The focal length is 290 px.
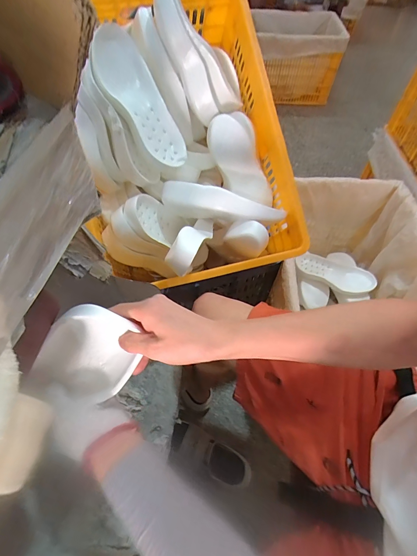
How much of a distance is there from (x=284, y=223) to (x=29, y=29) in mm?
591

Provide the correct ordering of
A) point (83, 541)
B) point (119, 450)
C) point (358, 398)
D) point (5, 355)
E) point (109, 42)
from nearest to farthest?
point (5, 355), point (119, 450), point (358, 398), point (83, 541), point (109, 42)

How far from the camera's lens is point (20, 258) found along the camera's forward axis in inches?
9.36

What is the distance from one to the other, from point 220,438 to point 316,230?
892 millimetres

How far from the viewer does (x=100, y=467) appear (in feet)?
1.023

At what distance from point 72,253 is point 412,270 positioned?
40.15 inches

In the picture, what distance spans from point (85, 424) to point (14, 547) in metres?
0.259

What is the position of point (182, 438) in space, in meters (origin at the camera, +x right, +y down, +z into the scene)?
(-0.078, 0.479, 0.865)

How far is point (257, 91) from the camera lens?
2.337 feet

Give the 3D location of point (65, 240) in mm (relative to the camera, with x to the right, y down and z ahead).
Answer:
(-146, -39, 298)

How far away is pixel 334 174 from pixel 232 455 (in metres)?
1.754

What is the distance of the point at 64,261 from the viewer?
0.477 meters

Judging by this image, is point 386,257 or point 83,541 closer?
point 83,541

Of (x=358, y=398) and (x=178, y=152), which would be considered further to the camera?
(x=178, y=152)

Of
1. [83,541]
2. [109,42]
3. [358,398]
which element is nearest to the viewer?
[358,398]

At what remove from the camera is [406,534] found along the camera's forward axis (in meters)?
0.296

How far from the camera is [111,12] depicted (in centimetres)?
68.8

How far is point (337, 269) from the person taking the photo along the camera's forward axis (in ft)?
3.723

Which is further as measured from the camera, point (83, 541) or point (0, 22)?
point (83, 541)

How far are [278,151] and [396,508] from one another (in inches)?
25.40

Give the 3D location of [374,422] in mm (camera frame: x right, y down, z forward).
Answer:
(230, 200, 402)

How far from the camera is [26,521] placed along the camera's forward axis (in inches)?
18.71

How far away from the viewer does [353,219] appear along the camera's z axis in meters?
1.204
